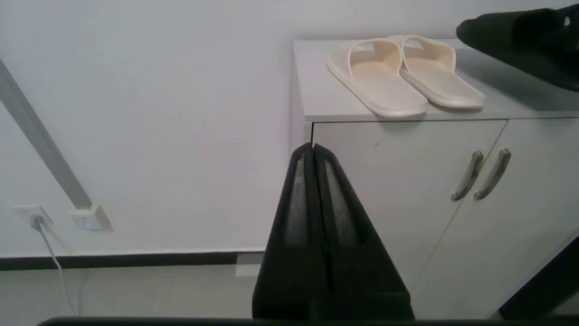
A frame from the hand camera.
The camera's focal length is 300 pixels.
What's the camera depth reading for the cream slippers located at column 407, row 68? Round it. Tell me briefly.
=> Looks like 36cm.
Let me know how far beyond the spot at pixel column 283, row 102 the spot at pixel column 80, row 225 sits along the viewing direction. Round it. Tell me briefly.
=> 16cm, approximately.
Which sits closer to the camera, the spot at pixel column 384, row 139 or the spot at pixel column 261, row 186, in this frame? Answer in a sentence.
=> The closer one is the spot at pixel column 384, row 139.
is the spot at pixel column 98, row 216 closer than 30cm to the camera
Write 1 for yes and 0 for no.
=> 0
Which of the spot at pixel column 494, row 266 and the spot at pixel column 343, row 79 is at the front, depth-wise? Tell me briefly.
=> The spot at pixel column 343, row 79, it seems.
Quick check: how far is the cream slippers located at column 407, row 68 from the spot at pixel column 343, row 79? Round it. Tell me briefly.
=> Just about 8cm.
